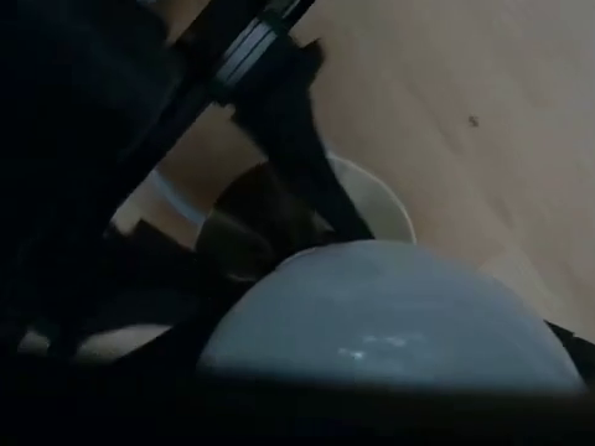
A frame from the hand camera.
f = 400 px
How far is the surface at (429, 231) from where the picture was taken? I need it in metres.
The z-distance from the camera to the surface at (429, 231) is 0.179 metres.
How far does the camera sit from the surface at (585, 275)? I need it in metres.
The range from the camera to the surface at (585, 275) is 0.178 metres.
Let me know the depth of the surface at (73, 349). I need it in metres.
The camera is separated from the surface at (73, 349) by 0.111 metres.
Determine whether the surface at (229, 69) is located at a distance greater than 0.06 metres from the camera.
Yep
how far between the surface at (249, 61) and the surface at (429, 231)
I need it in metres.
Taking depth into account, the surface at (249, 61) and the surface at (429, 231) are 0.113 metres apart.
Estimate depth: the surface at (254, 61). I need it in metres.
The surface at (254, 61) lies at roughly 0.105 metres from the camera.
